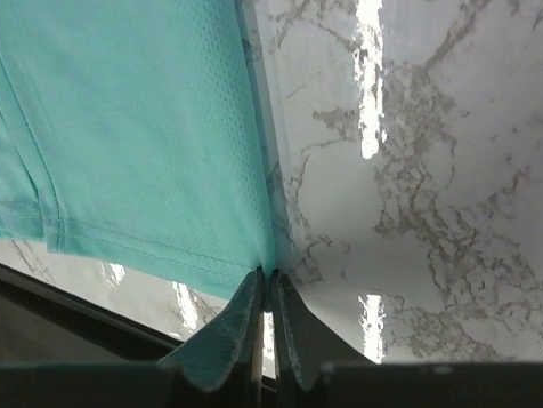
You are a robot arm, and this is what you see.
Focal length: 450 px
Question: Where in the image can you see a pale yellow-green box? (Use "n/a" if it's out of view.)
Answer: n/a

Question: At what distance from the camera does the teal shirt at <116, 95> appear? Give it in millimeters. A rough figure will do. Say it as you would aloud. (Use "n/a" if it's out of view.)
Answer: one hundred fifty-one millimetres

